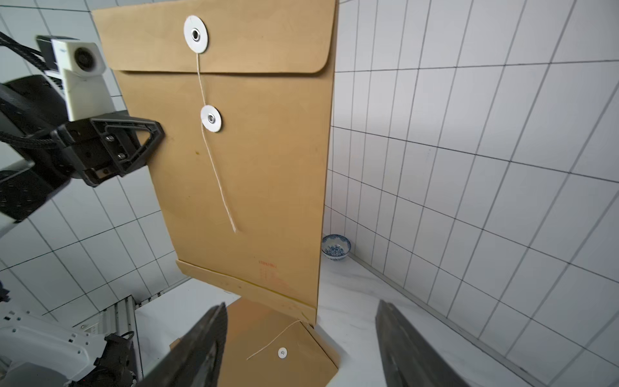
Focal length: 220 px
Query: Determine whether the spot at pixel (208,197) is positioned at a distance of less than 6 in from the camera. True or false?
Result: false
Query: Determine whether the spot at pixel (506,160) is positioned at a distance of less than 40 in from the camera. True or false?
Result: true
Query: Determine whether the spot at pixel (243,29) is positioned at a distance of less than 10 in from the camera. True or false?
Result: true
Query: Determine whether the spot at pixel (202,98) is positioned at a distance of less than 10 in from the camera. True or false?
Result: true
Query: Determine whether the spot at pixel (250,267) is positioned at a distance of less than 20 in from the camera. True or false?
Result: true
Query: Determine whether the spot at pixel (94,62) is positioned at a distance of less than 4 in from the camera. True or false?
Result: false
